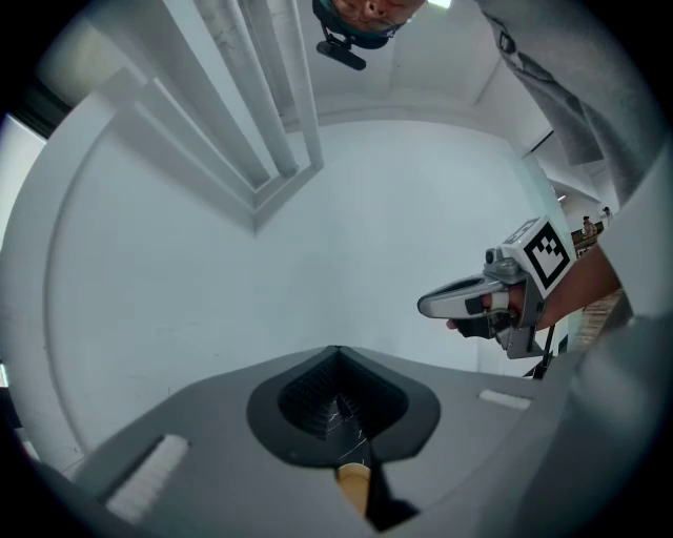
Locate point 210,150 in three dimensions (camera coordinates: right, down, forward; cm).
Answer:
(-60.7, -57.0, 54.0)

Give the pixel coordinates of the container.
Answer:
[352, 482]

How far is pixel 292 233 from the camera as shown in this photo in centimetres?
92.4

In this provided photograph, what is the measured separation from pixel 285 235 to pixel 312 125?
2.106 feet

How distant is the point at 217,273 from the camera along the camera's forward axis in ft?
1.913

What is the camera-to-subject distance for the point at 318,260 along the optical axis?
890mm

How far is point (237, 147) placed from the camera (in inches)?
26.49

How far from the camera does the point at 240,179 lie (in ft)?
2.648

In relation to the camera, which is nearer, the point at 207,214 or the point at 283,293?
the point at 207,214

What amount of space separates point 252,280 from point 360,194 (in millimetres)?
817

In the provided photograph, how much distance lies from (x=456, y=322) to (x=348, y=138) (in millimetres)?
1324

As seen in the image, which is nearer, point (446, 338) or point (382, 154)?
point (446, 338)

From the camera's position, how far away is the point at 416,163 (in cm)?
90.8

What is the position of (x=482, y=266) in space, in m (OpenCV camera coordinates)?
(0.898, -0.013, 0.778)

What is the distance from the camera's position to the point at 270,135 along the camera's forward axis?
0.656 metres

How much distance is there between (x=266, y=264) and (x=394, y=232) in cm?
78.0

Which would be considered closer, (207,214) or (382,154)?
(207,214)

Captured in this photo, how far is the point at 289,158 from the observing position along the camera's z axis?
0.856 m
